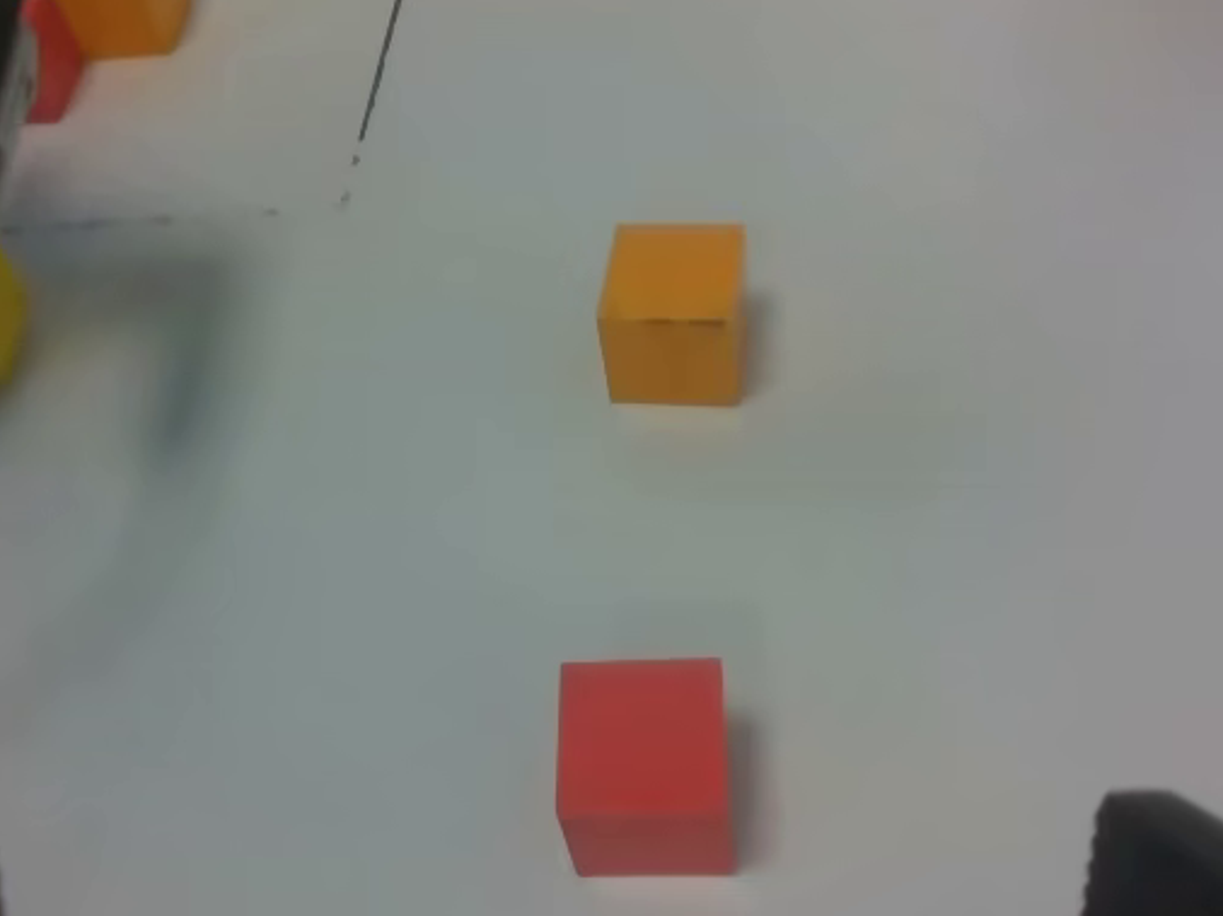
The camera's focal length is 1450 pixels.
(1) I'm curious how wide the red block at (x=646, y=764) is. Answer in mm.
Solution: about 41 millimetres
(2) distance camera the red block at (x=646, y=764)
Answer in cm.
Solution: about 34.9 centimetres
